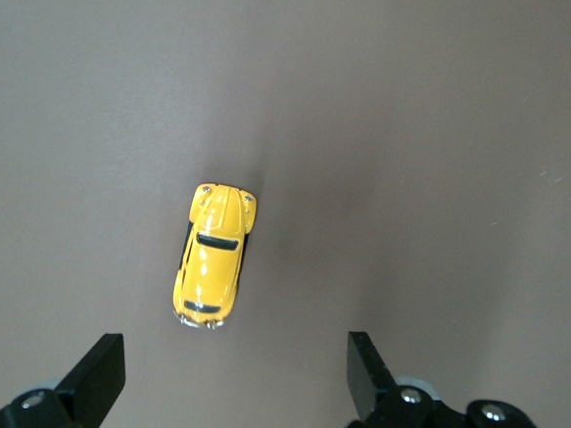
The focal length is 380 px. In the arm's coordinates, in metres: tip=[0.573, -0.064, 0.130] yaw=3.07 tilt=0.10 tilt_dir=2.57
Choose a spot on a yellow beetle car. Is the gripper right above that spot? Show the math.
Yellow beetle car: at (200, 280)
Spot straight below the gripper: (233, 271)
Offset right in the image ≈ -0.022 m
Offset up in the image ≈ -0.005 m
Image right, in the arm's axes = (cos(yaw), sin(yaw)) = (cos(3.07), sin(3.07)) = (-0.997, 0.072)
Image up, in the arm's axes = (-sin(yaw), cos(yaw)) = (-0.072, -0.997)
Move = offset right · image right + offset up · image up = -0.022 · (-0.997, 0.072) + (-0.005) · (-0.072, -0.997) = (0.022, 0.003) m
New position = tip + move = (0.573, -0.064) + (0.022, 0.003) = (0.595, -0.061) m
Distance to move = √(0.022² + 0.003²) = 0.022 m
Lined up (within 0.02 m)? 0.022 ≥ 0.02, so no
